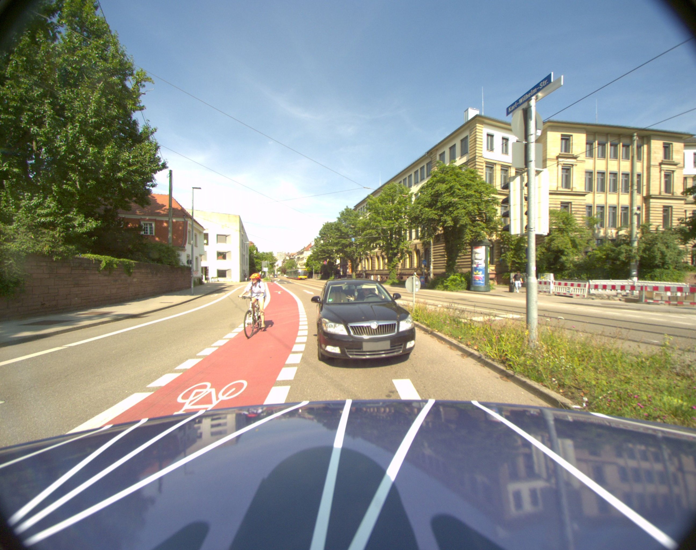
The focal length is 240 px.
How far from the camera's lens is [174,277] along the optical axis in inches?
865

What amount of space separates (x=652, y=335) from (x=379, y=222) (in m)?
28.5

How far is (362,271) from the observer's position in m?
61.6

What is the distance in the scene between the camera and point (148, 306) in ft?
43.6

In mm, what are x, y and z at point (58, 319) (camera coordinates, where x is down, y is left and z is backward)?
(1608, 11323, -9509)

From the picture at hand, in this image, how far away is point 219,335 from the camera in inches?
280

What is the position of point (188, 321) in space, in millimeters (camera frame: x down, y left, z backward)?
(1721, 6376, -9667)

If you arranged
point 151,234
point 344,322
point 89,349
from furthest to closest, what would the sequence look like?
point 151,234 → point 89,349 → point 344,322

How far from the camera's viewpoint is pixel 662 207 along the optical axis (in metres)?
31.9

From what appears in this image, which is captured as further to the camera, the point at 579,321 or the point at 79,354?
the point at 579,321

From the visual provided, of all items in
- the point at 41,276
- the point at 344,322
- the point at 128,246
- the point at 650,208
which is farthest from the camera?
the point at 650,208

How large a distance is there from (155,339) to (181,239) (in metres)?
24.6

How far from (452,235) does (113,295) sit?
2614cm

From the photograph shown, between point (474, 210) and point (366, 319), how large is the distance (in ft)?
65.3

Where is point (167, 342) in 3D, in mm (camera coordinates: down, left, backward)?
(1724, 4828, -6504)

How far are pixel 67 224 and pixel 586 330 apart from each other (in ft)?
74.9

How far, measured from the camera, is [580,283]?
60.5ft

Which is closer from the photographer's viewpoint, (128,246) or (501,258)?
(128,246)

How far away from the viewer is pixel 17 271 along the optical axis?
8.22 metres

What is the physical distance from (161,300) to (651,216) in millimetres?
54262

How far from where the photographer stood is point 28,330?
25.2 ft

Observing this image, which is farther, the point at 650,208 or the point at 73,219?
the point at 650,208

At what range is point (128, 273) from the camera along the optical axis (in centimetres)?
1441
